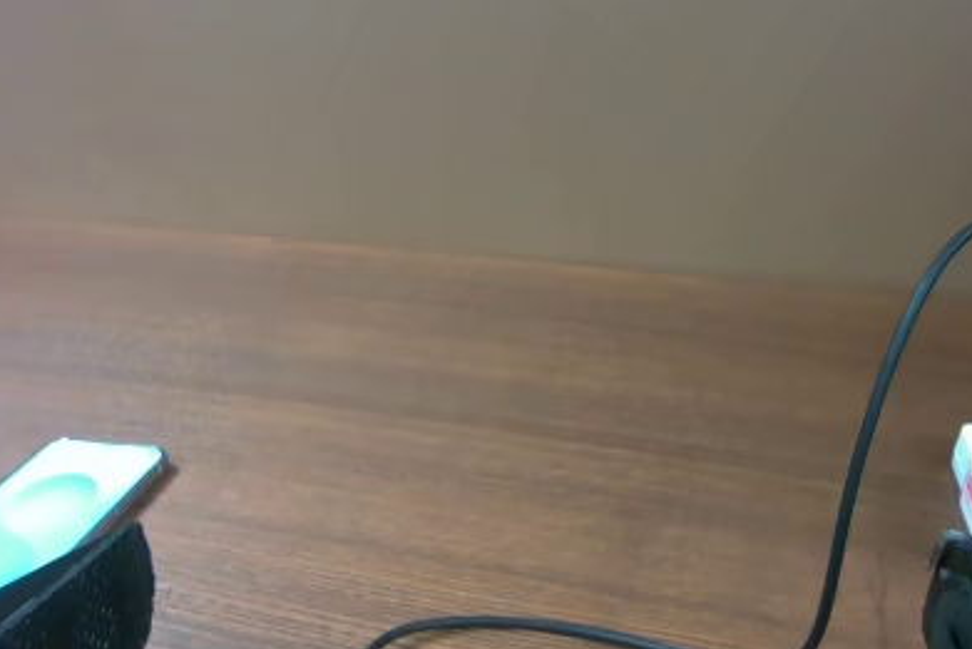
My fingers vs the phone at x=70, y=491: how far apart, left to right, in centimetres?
Lining my fingers up with the phone at x=70, y=491 takes a sideways move of 22.2 centimetres left.
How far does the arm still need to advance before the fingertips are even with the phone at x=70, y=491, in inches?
Moving straight along its axis, the tool tip reaches the level of the phone at x=70, y=491 after 8.9 inches.
